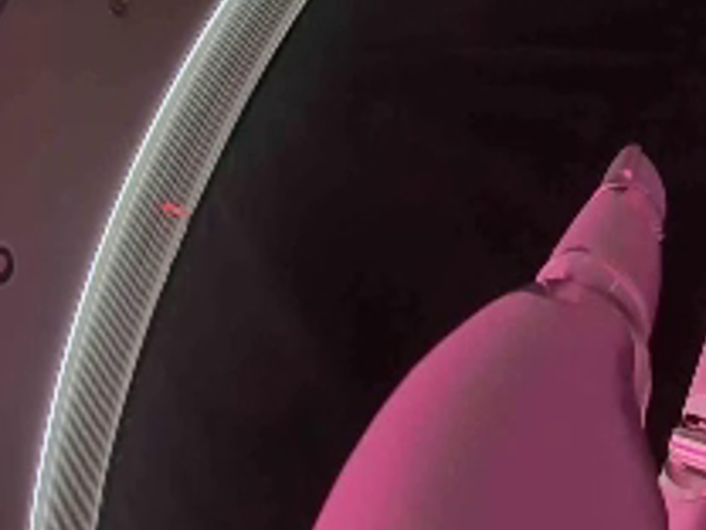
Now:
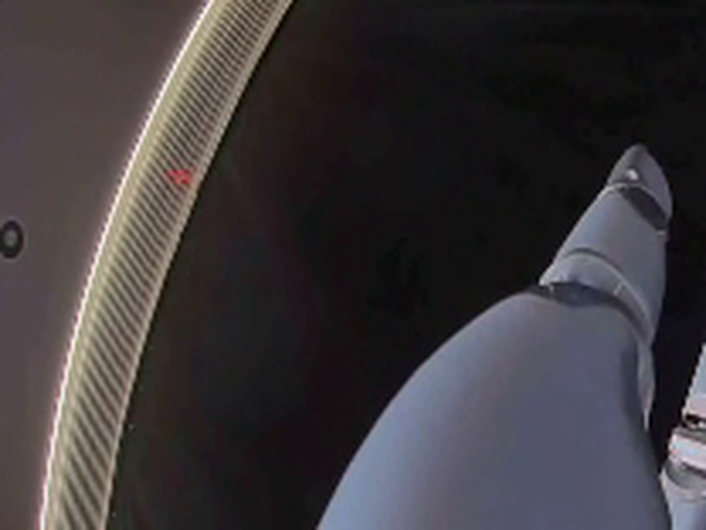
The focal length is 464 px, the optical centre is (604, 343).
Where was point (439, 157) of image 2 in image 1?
[426, 201]
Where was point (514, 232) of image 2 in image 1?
[499, 280]
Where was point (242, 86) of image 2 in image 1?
[234, 119]
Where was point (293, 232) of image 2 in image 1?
[281, 271]
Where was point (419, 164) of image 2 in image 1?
[406, 207]
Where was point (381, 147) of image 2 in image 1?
[370, 188]
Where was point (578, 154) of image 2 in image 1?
[565, 201]
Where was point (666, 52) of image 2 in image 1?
[654, 98]
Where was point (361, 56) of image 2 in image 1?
[351, 94]
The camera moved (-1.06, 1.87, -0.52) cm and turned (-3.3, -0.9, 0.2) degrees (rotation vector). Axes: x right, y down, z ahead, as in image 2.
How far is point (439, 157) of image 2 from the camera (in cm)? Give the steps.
Match in image 1: (426, 201)
Lens distortion: too large to triangulate
Estimated depth ≈ 77.0 cm
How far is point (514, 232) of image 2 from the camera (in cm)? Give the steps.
Match in image 1: (499, 280)
Lens distortion: too large to triangulate
Estimated depth ≈ 69.6 cm
